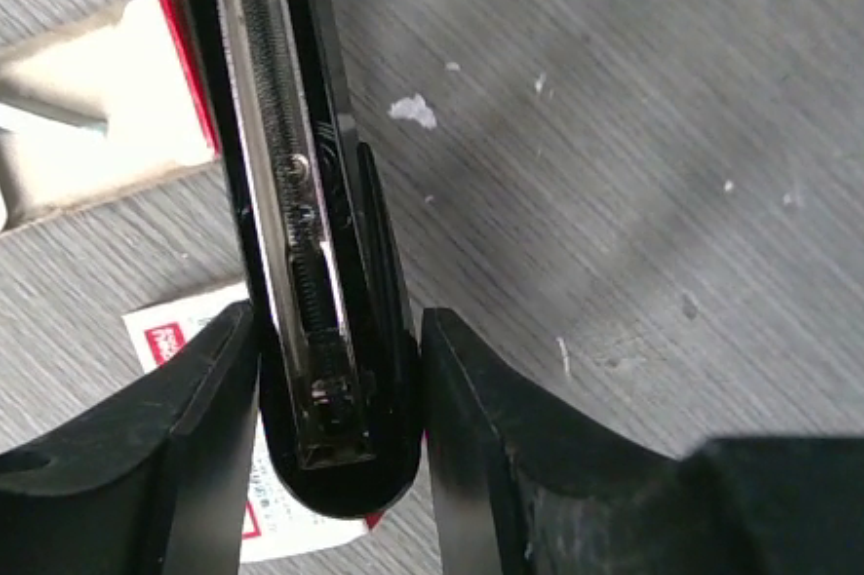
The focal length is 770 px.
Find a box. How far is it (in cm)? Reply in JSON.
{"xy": [86, 114], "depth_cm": 18.4}
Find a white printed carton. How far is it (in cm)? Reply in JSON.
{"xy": [277, 527], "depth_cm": 18.7}
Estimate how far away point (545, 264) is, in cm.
17.0
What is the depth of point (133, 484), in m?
0.065
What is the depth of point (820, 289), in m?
0.160
